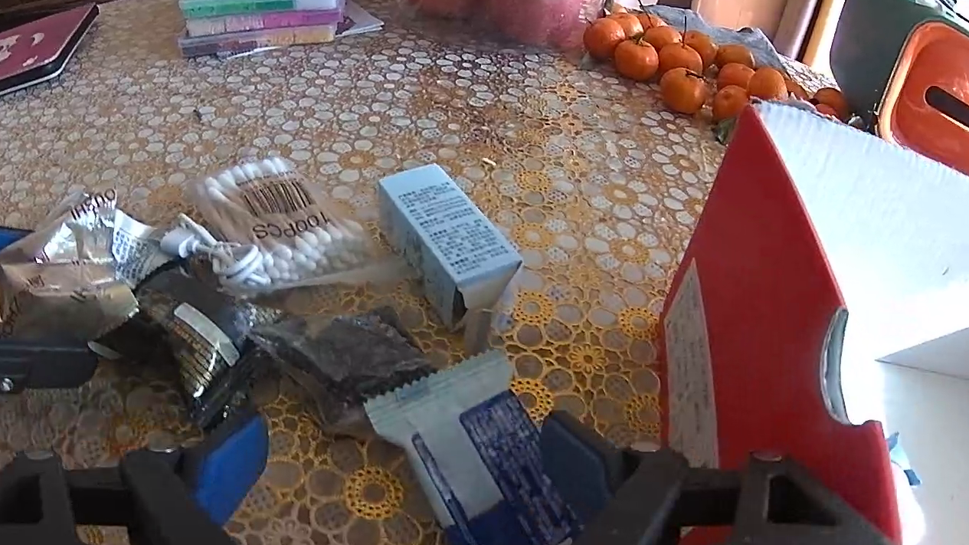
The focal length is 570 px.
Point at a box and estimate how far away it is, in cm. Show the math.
Location: (463, 259)
Edges: (409, 263), (482, 214)
Size in pixels = √((482 - 409)² + (263 - 214)²) = 88 px
Real size ≈ 3.6 cm
Depth = focal length × real size / size in pixels = 570 × 3.6 / 88 = 23.3 cm
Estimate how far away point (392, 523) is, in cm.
17.4
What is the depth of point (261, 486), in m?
0.18
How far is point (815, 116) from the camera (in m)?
0.15
